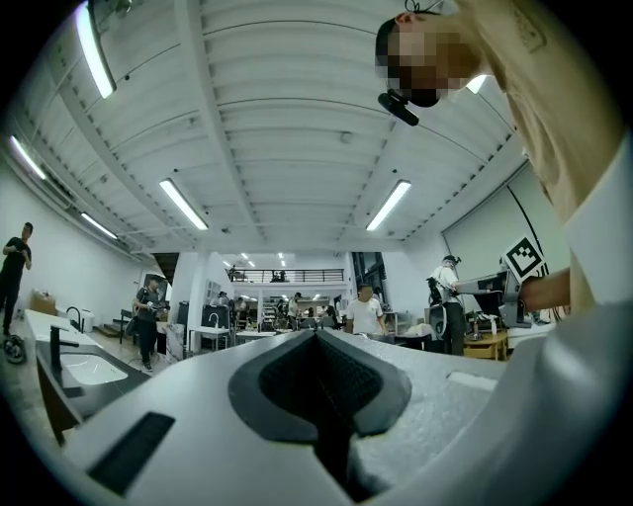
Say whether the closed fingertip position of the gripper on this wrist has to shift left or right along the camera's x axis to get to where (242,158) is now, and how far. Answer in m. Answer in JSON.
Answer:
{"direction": "left", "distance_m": 0.993}

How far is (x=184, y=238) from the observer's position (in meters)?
2.99

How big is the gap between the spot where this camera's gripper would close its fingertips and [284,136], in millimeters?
1982

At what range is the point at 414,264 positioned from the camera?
3.84 m

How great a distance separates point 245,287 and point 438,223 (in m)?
5.54

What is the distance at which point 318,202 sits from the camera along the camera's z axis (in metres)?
2.56

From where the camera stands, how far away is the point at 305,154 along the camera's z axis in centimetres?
169.4

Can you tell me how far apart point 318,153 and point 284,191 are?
0.83 m

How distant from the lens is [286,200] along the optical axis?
2451 millimetres

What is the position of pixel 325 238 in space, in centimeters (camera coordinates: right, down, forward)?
(18.0, -40.8, 387.1)

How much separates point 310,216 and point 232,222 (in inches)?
64.39

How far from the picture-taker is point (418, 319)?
3.54m

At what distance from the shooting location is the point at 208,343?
2.71 m

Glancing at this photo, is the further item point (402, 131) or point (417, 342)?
point (402, 131)

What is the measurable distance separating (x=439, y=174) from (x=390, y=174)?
3.097ft

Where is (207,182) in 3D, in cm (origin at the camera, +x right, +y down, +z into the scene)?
(-171.2, -110.7, 186.0)

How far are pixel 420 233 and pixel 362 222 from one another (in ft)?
5.94

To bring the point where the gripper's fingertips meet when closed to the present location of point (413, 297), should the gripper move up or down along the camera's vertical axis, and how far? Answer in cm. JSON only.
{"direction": "down", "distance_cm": 121.6}

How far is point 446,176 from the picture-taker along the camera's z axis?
6.392 feet

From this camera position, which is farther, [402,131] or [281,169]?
[281,169]

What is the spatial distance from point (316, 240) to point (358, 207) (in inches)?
61.85

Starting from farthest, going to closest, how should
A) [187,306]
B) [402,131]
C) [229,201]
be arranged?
[187,306]
[229,201]
[402,131]

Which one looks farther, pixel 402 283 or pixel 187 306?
pixel 402 283

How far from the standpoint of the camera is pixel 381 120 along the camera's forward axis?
4.172ft

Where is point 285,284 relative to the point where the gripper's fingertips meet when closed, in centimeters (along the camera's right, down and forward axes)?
(-105.2, 87.6, 444.4)

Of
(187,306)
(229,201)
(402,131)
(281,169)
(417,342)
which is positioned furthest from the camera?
(187,306)

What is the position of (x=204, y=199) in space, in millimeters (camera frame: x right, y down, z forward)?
(-1990, -961, 2149)
